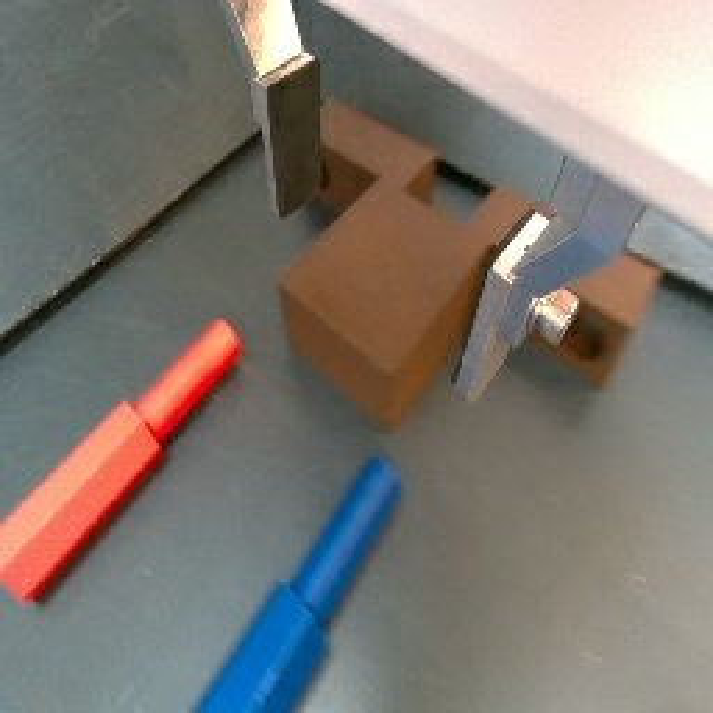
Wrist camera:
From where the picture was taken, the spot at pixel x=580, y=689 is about 13.2 cm away.
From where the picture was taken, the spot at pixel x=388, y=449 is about 17.4 cm away.
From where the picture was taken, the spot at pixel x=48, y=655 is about 14.2 cm away.
